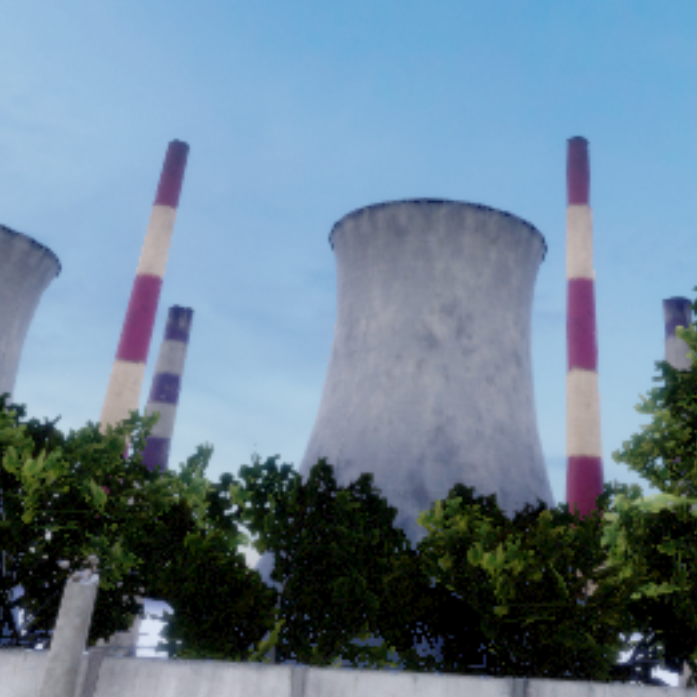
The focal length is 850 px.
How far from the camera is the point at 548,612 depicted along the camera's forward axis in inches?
567

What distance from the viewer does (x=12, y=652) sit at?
13.5 m

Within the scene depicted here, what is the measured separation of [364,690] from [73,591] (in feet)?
13.1

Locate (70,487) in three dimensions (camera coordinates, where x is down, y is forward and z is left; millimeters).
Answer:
(2754, 19943, 5692)

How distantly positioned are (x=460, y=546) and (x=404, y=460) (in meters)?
64.5

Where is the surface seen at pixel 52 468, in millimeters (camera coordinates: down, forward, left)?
(2264, 19137, 5851)

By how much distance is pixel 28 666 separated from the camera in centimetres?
1337

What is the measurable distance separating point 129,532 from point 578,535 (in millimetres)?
9013

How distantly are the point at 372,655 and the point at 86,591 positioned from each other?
6.02 m

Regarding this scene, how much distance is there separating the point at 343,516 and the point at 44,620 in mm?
7285

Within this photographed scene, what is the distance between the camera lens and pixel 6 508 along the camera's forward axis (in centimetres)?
1843

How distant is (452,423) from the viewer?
80.5 meters

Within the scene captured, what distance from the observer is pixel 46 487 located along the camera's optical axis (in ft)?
62.4

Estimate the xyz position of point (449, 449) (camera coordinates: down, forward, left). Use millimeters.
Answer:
(8734, 79219, -9746)

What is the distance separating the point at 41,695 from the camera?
12047 mm

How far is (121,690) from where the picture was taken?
12.9 meters

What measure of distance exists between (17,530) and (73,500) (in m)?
1.56
